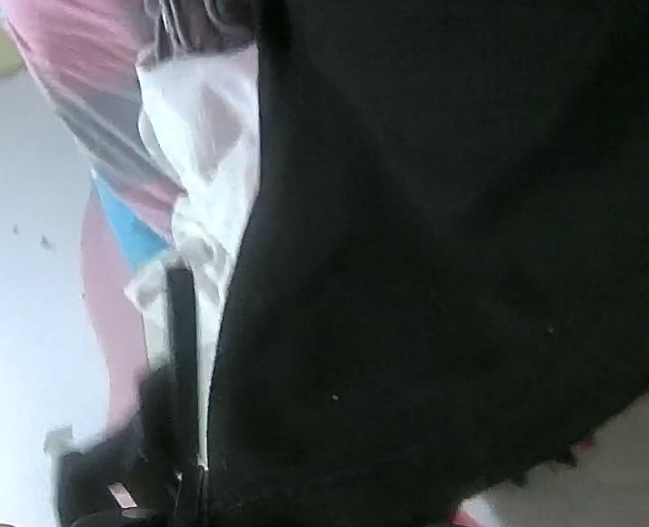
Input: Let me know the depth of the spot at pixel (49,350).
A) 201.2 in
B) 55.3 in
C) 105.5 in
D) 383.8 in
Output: B) 55.3 in
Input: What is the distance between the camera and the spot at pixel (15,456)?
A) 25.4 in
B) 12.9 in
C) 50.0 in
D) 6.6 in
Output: C) 50.0 in
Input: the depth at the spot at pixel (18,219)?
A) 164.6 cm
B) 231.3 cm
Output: A) 164.6 cm
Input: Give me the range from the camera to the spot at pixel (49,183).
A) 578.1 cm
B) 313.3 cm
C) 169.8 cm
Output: C) 169.8 cm
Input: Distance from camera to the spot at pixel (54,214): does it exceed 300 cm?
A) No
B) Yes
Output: A) No
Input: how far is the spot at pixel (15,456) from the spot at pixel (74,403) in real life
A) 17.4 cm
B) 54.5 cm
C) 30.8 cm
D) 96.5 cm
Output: A) 17.4 cm
